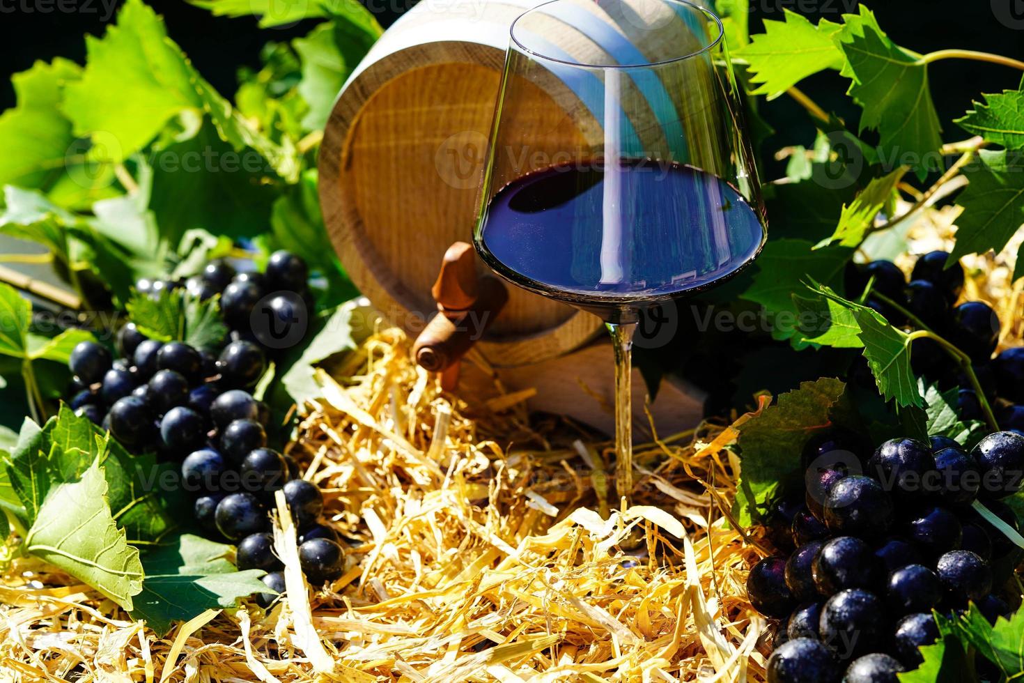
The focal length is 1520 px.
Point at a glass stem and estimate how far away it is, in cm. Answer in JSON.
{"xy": [623, 405], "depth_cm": 49.3}
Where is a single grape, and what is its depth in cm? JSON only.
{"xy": [845, 566], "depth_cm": 41.9}
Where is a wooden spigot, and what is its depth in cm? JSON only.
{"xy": [458, 313], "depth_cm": 54.5}
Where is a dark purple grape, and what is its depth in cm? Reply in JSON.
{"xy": [902, 466], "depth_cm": 43.5}
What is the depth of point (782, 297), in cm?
52.0
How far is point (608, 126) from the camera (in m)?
0.45
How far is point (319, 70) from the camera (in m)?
0.65
